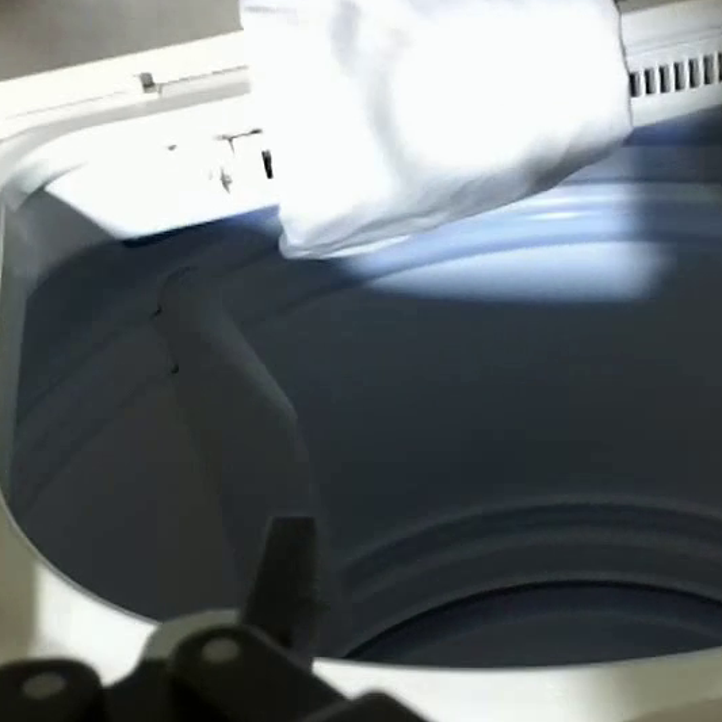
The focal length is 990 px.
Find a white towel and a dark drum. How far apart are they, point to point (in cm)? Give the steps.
White towel: at (436, 94), depth ≈ 52.7 cm
Dark drum: at (585, 378), depth ≈ 85.5 cm
Difference across the image ≈ 19.5 cm
Depth difference = 85.5 - 52.7 = 32.8 cm
Distance = sqrt(difference across the image^2 + depth difference^2) = sqrt(19.5^2 + 32.8^2) = 38.2 cm
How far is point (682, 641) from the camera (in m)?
0.908
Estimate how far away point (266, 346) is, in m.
0.790
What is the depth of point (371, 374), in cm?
81.8
